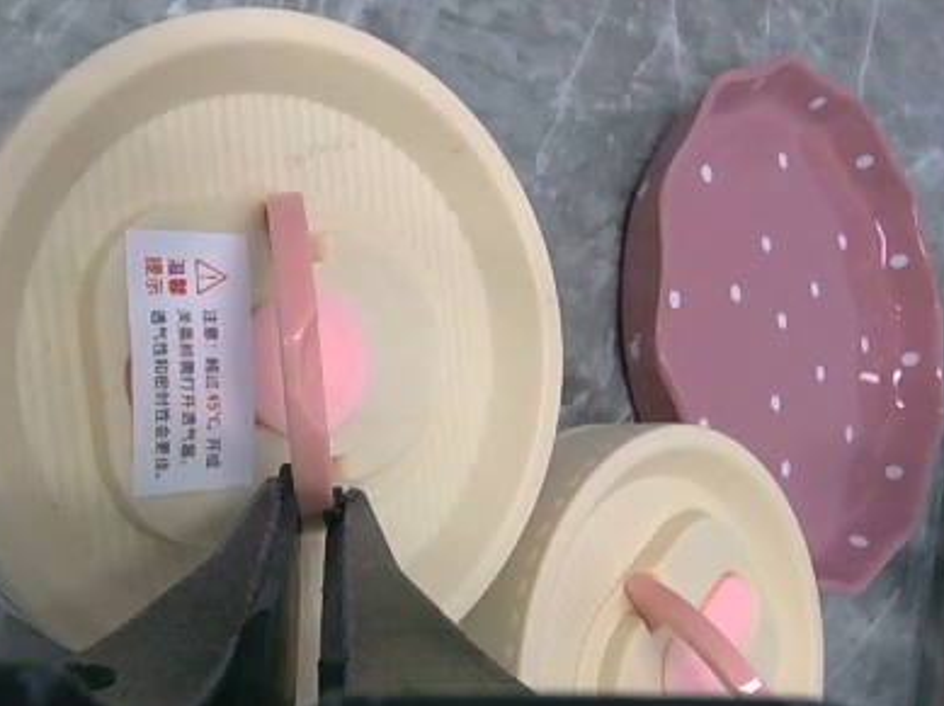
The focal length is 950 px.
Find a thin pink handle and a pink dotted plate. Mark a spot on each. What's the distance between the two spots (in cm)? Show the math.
Thin pink handle: at (661, 605), depth ≈ 20.5 cm
Pink dotted plate: at (780, 294), depth ≈ 35.5 cm
Offset in the image plane ≈ 12.4 cm
Depth offset = 35.5 - 20.5 = 15.0 cm
Straight-line distance = sqrt(offset in the image plane^2 + depth offset^2) = sqrt(12.4^2 + 15.0^2) = 19.5 cm
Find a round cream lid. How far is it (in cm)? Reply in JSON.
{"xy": [678, 505], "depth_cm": 22.7}
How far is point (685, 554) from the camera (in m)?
0.22
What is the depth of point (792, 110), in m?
0.36
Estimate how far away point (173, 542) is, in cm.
14.9
